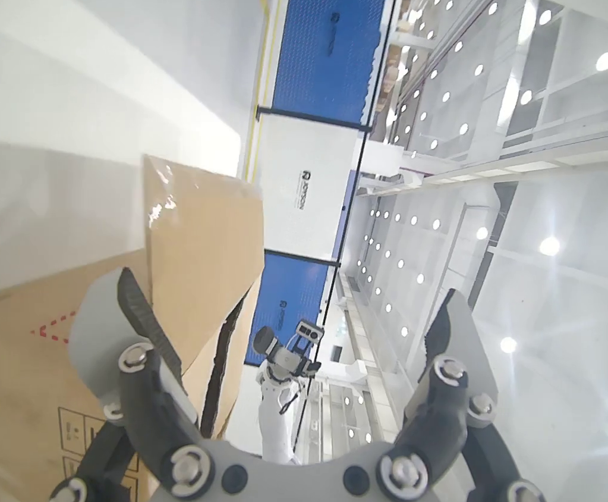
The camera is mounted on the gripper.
Can you tell how far point (418, 119) is from the camera?
[A] 3.49 meters
[B] 6.16 meters
[C] 10.86 meters
[D] 1.98 meters
[B] 6.16 meters
Which one is less deep in the scene, point (535, 327) or point (238, 24)?
[A] point (535, 327)
[B] point (238, 24)
[B] point (238, 24)
Estimate the distance that separates point (264, 138) and point (418, 119).
[A] 2.66 meters
[B] 4.53 meters
[B] 4.53 meters
I need the depth offset of point (558, 13) relative to point (264, 138), please.
[A] 0.12 meters
[B] 0.24 meters
[C] 0.49 meters
[D] 1.00 meters
[D] 1.00 meters
Estimate the distance from the camera to point (267, 135).
[A] 1.98 meters
[B] 2.95 meters
[C] 4.39 meters
[D] 6.52 meters
[B] 2.95 meters
what is distance of point (328, 22) to the camera
[A] 1.28 meters
[B] 2.75 meters
[B] 2.75 meters
